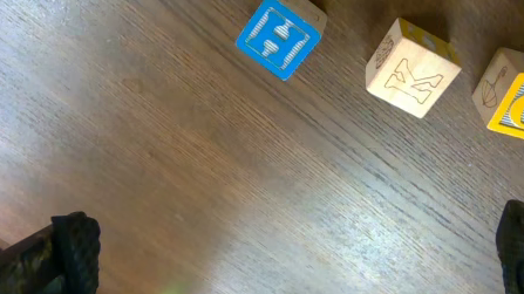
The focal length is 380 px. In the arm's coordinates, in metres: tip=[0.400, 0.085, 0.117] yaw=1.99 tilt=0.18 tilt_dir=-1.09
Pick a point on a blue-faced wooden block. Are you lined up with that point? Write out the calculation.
Blue-faced wooden block: at (281, 33)
Going straight down, the gripper lands at: (327, 57)
Error right in the picture: about -0.019 m
Error up in the picture: about 0.022 m
Picture right, in the arm's axes = (cos(yaw), sin(yaw)) = (cos(1.99), sin(1.99)) = (-0.407, 0.913)
Picture up, in the arm's axes = (-sin(yaw), cos(yaw)) = (-0.913, -0.407)
Move = error right * picture right + error up * picture up = -0.019 * (-0.407, 0.913) + 0.022 * (-0.913, -0.407) = (-0.012, -0.026) m
Target = tip + move = (0.400, 0.085) + (-0.012, -0.026) = (0.388, 0.059) m
Distance to move = sqrt((-0.012)^2 + (-0.026)^2) = 0.029 m
Lined up (within 0.02 m)? 0.029 >= 0.02, so no
